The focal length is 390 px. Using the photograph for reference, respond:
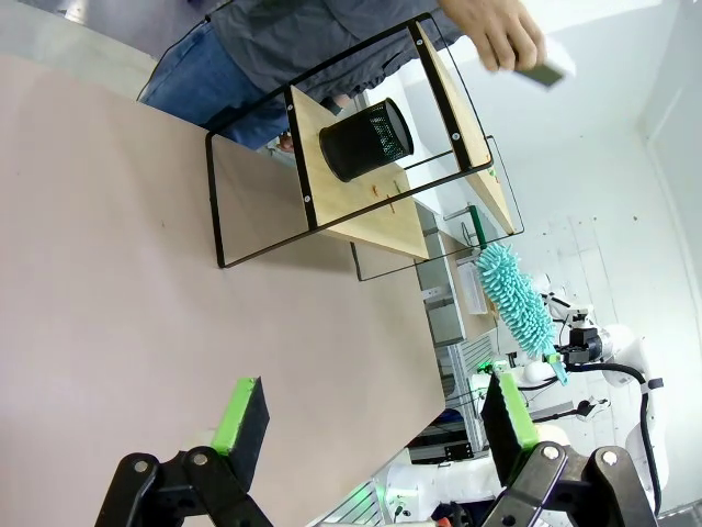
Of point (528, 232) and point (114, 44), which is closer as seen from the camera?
point (114, 44)

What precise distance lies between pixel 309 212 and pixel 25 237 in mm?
315

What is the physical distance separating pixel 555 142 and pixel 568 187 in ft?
1.753

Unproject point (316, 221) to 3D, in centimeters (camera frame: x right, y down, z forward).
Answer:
(-4.9, -7.2, 44.5)

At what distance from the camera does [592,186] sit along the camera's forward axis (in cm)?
384.8

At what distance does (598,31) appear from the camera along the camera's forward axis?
2168 mm

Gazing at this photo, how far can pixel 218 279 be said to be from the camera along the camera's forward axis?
0.520 metres

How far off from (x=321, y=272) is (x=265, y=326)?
21.6 centimetres

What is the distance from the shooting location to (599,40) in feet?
7.436

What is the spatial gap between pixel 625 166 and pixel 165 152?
4710mm

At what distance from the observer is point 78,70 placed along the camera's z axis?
4.025ft

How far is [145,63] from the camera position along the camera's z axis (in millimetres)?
1610

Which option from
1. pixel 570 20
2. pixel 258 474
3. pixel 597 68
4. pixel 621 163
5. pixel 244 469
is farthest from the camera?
pixel 621 163

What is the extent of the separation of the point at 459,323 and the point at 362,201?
1.908m

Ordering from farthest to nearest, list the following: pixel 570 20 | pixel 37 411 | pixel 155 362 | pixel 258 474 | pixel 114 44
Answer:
pixel 570 20
pixel 114 44
pixel 258 474
pixel 155 362
pixel 37 411

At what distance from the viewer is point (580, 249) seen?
390.7 cm

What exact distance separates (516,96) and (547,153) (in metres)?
1.343

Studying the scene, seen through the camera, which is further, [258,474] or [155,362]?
[258,474]

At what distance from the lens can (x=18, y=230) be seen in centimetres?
27.8

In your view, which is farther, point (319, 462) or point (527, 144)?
point (527, 144)

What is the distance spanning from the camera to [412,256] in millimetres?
724

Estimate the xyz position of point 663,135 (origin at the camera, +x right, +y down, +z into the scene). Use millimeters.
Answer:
(3214, -1569, 3097)

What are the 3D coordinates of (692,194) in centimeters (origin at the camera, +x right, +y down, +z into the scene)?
(328.6, -87.8, 283.7)
